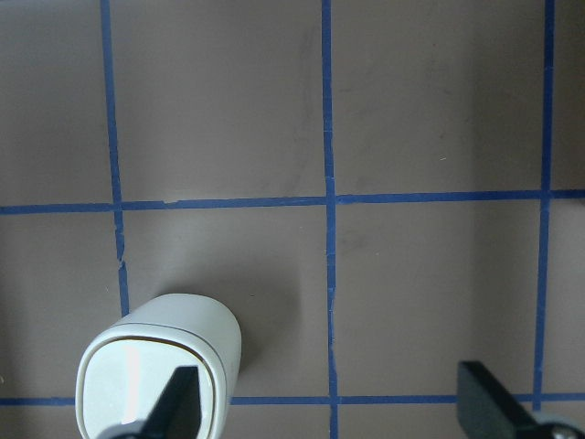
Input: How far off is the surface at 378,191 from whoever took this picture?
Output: 471 millimeters
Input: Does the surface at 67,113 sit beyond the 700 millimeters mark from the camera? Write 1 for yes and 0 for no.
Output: 0
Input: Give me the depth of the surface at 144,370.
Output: 363 millimeters
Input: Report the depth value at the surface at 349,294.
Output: 486 millimeters
